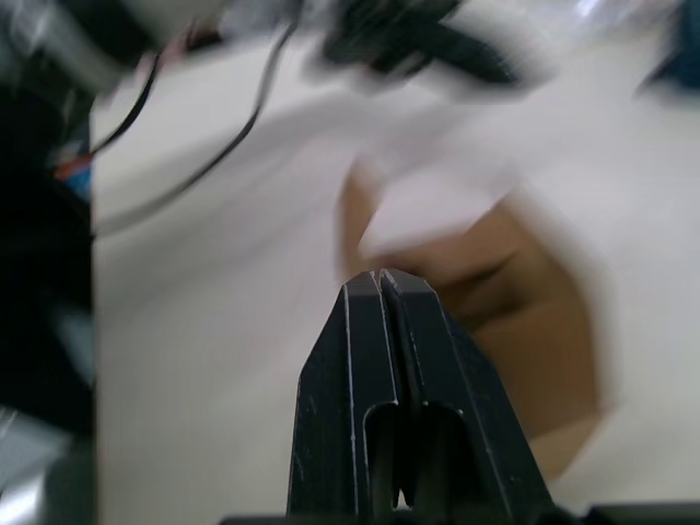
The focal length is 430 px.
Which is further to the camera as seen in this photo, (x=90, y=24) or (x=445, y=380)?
(x=90, y=24)

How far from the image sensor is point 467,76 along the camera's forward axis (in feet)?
0.723

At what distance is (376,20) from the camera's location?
8.54 inches

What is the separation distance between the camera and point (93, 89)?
242 millimetres

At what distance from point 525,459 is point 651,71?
467mm

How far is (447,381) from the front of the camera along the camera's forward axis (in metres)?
0.062

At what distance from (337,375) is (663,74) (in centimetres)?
44.2

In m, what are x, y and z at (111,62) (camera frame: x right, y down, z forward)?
(-0.134, -0.109, 0.235)

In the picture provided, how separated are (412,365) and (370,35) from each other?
0.206 meters

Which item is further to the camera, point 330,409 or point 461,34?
point 461,34

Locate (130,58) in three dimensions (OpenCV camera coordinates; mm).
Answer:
(-124, -113, 238)

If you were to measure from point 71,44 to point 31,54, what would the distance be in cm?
2.3

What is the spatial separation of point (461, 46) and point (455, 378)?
203 mm

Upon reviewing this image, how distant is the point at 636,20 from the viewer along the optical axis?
44.4 centimetres

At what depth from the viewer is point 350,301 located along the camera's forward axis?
0.247 ft

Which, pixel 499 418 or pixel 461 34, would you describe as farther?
pixel 461 34

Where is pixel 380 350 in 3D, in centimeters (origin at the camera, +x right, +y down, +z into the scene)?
(0.4, 1.4, 6.6)

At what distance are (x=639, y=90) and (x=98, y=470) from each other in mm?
488

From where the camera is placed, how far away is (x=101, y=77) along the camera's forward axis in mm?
239

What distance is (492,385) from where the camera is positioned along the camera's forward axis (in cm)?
6.3

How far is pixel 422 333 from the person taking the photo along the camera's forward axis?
0.068 meters
